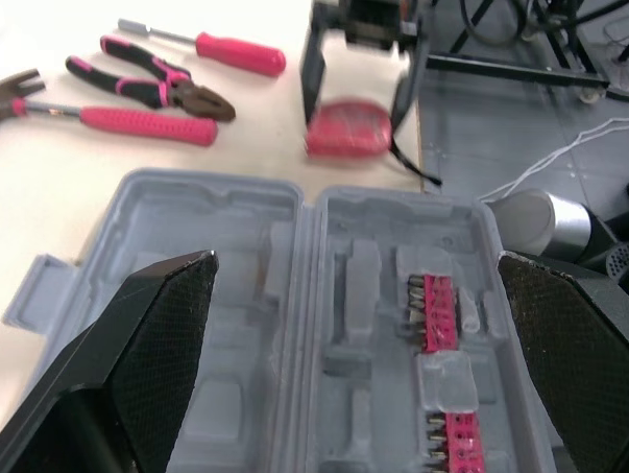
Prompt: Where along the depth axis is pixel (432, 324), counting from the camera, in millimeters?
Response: It's about 228 mm away.

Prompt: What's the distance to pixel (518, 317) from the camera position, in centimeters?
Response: Somewhere near 9.2 cm.

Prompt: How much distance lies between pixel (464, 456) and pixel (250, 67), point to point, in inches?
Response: It comes to 13.3 in.

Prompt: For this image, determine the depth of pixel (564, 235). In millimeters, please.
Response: Estimated at 358 mm.

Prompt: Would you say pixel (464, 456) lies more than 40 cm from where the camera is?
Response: No.

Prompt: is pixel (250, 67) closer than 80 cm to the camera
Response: Yes.

